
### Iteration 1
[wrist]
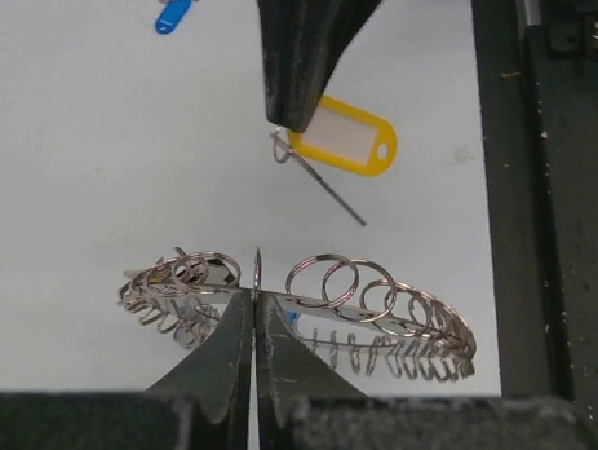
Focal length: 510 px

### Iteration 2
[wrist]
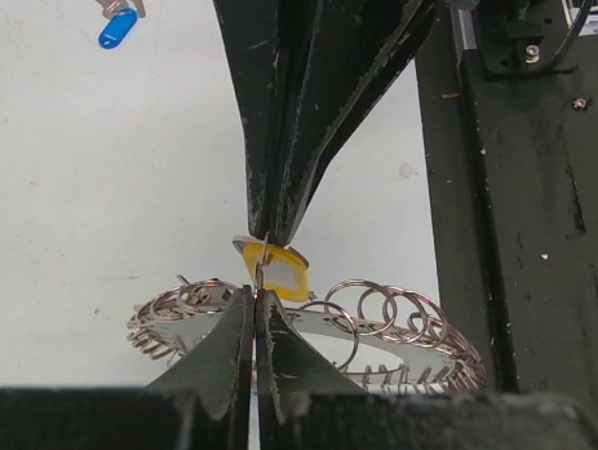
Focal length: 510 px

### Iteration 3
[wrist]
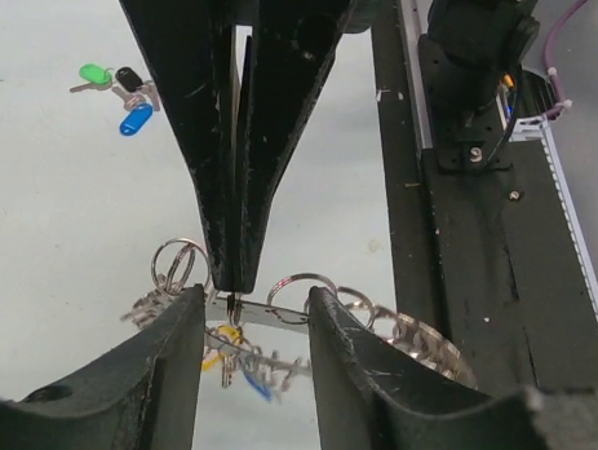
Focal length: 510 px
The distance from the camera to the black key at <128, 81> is 60 centimeters.
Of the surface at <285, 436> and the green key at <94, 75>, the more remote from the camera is the green key at <94, 75>.
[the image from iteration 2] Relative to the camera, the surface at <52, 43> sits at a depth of 47 centimeters.
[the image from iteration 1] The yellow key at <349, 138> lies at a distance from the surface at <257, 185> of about 23 centimeters.
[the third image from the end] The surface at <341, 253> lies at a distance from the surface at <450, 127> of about 13 centimeters.
